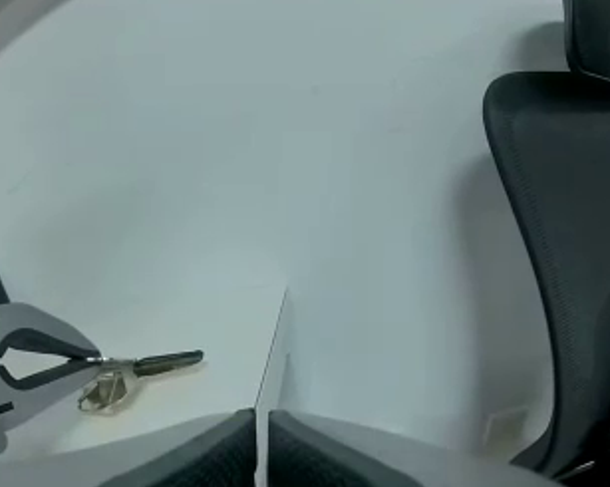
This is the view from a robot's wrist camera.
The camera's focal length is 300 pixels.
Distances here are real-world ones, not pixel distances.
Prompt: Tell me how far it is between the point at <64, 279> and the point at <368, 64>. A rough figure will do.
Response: 69cm

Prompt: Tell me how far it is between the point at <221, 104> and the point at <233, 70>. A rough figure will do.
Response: 5cm

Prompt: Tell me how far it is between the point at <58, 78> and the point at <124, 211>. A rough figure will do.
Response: 29cm

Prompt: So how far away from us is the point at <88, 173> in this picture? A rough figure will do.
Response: 45cm

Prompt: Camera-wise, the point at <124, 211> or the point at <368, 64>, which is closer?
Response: The point at <368, 64>

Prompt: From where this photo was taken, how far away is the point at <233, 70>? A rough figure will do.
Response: 40cm

